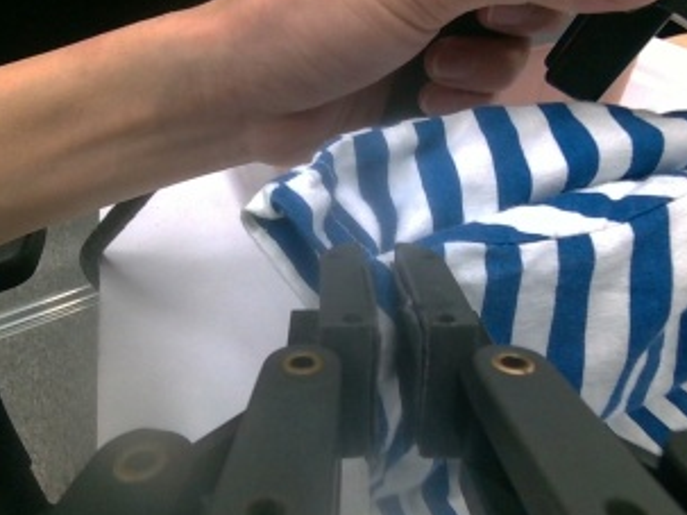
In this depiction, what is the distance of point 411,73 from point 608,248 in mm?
89

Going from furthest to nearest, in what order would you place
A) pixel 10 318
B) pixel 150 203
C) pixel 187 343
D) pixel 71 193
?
1. pixel 10 318
2. pixel 150 203
3. pixel 187 343
4. pixel 71 193

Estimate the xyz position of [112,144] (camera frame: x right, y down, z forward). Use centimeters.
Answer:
(-8.1, -4.0, 17.0)

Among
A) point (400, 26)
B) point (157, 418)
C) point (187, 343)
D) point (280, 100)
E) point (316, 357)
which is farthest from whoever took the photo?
point (187, 343)

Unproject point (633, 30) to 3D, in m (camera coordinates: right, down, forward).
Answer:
(0.087, -0.068, 0.149)

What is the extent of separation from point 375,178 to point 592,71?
7.7cm

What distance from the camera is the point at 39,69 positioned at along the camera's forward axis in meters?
0.163

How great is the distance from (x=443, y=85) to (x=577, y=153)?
4.7 cm

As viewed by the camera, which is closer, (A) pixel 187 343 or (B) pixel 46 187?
(B) pixel 46 187

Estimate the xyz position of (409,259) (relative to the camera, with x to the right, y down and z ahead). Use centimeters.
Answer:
(1.3, 0.0, 10.2)

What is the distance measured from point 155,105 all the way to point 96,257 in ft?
0.547

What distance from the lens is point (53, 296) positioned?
125.3cm

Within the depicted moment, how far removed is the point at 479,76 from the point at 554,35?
2.7cm

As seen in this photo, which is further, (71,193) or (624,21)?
(71,193)

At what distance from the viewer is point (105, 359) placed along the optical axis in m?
0.237

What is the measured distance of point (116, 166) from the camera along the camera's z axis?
0.578 ft

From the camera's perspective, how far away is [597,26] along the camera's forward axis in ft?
0.493

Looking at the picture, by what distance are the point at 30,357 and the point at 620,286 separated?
4.243ft

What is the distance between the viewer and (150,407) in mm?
216

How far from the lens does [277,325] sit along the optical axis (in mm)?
243

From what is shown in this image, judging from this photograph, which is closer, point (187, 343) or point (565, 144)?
point (565, 144)

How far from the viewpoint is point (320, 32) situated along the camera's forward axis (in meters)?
0.136

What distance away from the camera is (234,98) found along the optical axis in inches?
6.24
